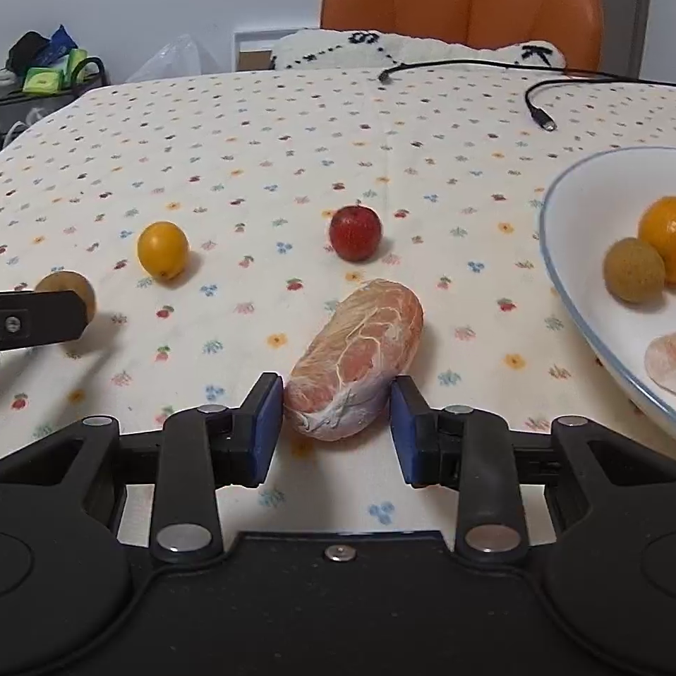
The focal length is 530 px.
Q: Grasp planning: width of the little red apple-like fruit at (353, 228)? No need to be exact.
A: My estimate is 2 centimetres.
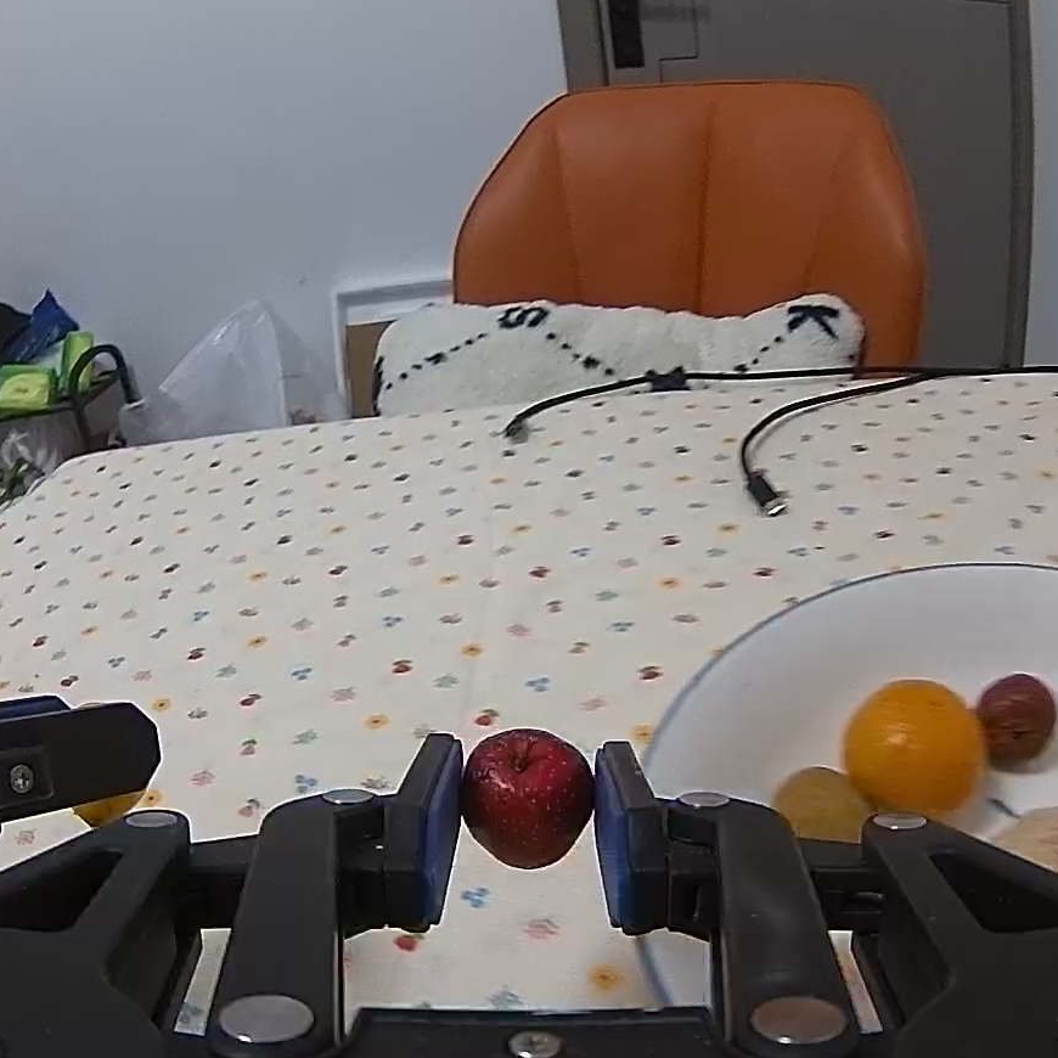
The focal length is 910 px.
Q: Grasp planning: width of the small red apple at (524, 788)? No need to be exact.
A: My estimate is 2 centimetres.
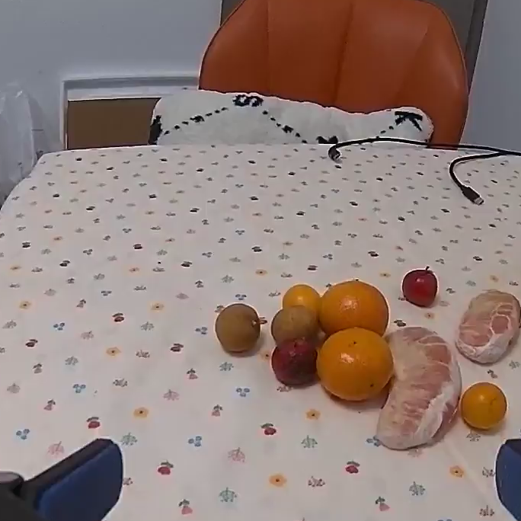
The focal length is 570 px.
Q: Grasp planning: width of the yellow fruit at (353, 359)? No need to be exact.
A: My estimate is 4 centimetres.
